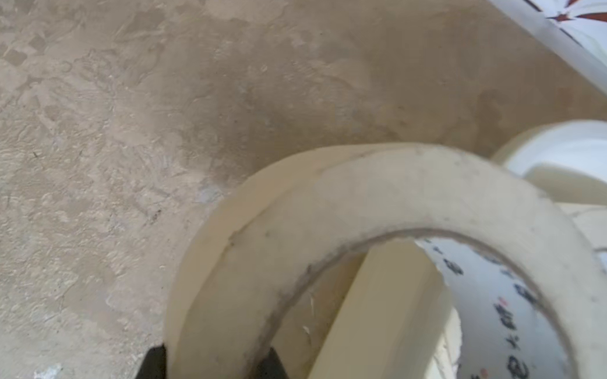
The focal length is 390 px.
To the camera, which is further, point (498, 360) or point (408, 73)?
point (408, 73)

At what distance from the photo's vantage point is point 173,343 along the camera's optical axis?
8.4 centimetres

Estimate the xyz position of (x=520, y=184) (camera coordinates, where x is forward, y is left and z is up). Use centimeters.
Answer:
(10.3, -4.7, 0.2)

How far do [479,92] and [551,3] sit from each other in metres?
0.108

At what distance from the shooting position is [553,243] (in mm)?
106

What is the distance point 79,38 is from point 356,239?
0.595 feet

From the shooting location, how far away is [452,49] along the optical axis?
28.7cm

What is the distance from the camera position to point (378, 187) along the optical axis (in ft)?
0.299

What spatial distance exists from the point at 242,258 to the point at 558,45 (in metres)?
0.360

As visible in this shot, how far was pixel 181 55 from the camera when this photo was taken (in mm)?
207

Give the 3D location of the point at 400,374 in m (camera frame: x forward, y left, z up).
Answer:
(0.164, -0.033, -0.063)

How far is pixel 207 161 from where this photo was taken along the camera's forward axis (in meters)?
0.214

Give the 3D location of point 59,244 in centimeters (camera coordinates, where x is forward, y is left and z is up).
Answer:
(18.3, 12.6, -2.8)

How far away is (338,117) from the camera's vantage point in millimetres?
250

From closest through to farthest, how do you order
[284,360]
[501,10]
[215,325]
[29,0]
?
[215,325], [29,0], [284,360], [501,10]

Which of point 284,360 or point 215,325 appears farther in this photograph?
point 284,360

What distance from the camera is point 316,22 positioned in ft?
0.799

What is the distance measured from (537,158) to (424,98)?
0.104m

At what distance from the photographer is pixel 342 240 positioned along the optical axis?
8.9 centimetres

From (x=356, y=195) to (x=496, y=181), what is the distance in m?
0.033

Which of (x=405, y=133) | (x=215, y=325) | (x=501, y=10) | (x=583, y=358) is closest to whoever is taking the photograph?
(x=215, y=325)

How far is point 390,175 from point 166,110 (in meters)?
0.151

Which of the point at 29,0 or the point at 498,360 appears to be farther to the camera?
the point at 29,0
